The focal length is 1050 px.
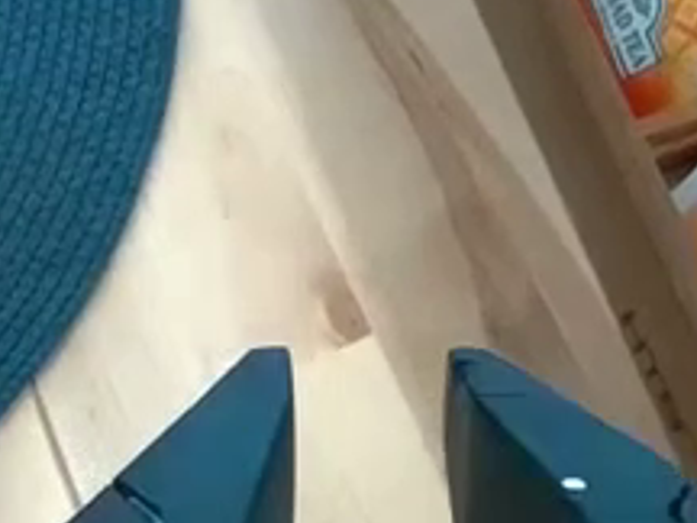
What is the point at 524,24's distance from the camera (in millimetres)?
260

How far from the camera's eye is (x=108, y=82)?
0.290 meters

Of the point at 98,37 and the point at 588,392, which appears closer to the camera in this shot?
the point at 588,392

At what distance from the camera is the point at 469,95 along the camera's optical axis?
290 mm

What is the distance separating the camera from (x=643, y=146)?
0.761 feet

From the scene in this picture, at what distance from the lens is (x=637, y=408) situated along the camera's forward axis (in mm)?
267

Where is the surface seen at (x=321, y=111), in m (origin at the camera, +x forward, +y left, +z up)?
(0.289, 0.008, 0.042)

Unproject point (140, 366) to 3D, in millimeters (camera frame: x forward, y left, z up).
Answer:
(271, 54, -27)

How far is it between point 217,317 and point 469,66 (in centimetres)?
9.8

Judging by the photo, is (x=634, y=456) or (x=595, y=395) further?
(x=595, y=395)

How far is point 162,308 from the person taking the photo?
275mm

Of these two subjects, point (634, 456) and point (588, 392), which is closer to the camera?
point (634, 456)

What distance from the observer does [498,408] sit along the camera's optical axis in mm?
91

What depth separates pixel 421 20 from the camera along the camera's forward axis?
29.6 cm

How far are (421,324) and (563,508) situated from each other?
0.649 feet

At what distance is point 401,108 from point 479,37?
0.030 m

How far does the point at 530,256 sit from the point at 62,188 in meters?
0.127

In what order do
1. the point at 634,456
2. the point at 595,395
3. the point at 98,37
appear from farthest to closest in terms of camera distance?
the point at 98,37, the point at 595,395, the point at 634,456

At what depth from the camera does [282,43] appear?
29.4 centimetres

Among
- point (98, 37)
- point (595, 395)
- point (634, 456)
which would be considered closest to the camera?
point (634, 456)

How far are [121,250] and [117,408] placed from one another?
42 millimetres

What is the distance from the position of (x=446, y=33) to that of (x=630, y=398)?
0.110 metres

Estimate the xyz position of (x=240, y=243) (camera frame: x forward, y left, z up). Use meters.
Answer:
(0.280, 0.029, 0.005)
